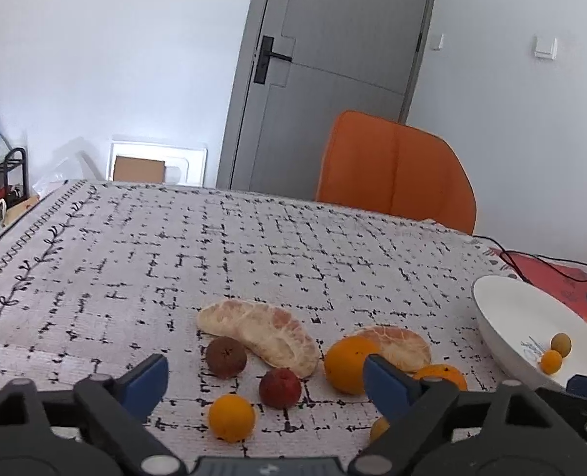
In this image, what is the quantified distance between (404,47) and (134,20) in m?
1.293

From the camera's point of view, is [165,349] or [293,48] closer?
[165,349]

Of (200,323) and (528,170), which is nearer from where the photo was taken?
(200,323)

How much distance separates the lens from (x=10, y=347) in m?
0.168

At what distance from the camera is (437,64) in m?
1.505

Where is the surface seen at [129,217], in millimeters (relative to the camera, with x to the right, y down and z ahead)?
(-183, -26, 378)

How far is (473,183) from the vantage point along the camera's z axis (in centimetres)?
126.6

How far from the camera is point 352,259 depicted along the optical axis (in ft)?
1.305

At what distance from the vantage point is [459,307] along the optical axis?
363 millimetres

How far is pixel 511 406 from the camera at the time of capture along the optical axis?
0.078m

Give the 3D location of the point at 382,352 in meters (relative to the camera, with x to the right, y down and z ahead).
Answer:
(0.066, 0.082, 0.249)

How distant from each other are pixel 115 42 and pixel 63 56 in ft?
0.866

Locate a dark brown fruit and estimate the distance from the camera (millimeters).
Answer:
[226, 357], 203 millimeters

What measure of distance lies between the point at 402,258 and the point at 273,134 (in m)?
1.360

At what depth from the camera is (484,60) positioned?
119.3cm

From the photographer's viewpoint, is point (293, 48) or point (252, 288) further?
point (293, 48)

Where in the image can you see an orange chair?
(396, 172)

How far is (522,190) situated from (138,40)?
1.647m

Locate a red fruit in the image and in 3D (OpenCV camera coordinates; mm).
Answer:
(279,388), at (-7, 84, 191)

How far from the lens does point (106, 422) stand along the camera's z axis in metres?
0.065
